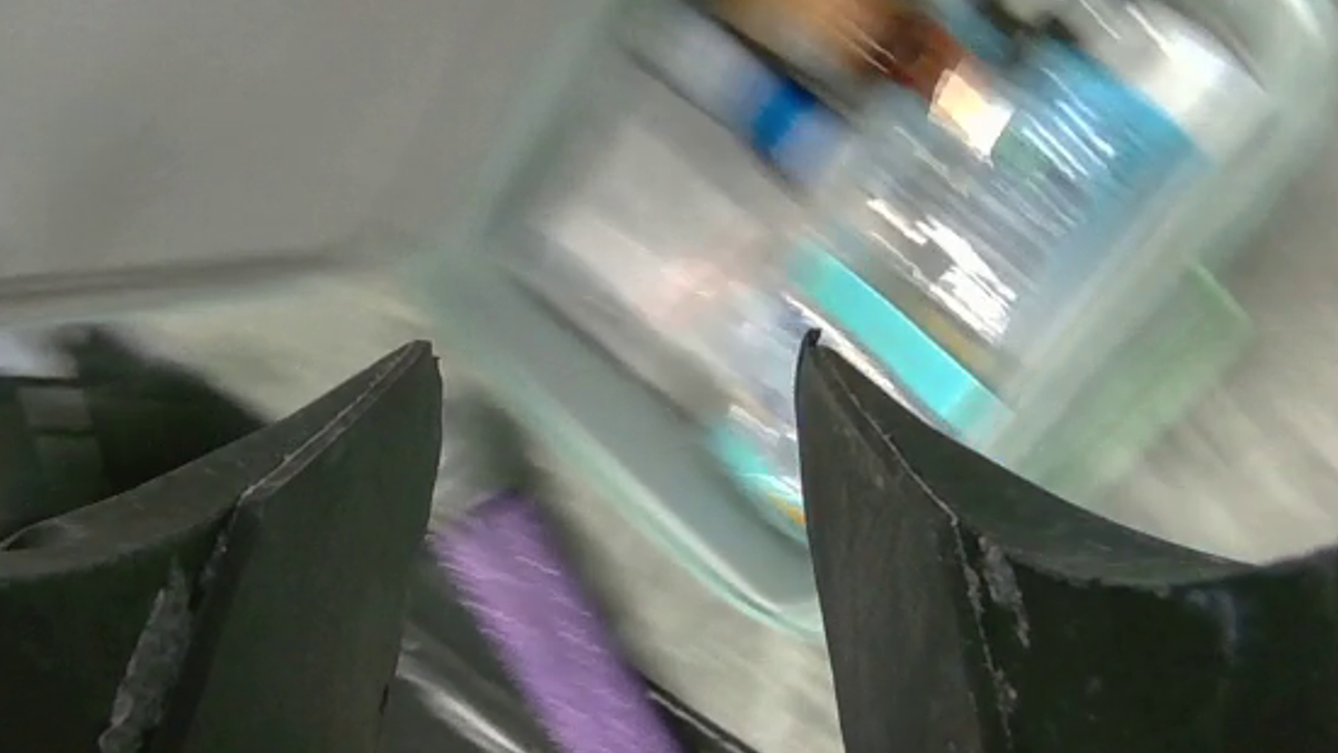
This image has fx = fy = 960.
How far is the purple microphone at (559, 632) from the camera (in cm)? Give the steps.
Physical size ≈ 4.5 cm
Edge pixels: (503, 662), (597, 612)
Size in pixels = sqrt((597 - 503)^2 + (662 - 612)^2) = 106 px
Depth = focal length * physical size / size in pixels = 960 * 4.5 / 106 = 40.8 cm
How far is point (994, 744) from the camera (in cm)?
6.3
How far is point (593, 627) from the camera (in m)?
0.407
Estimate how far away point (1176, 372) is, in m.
0.315
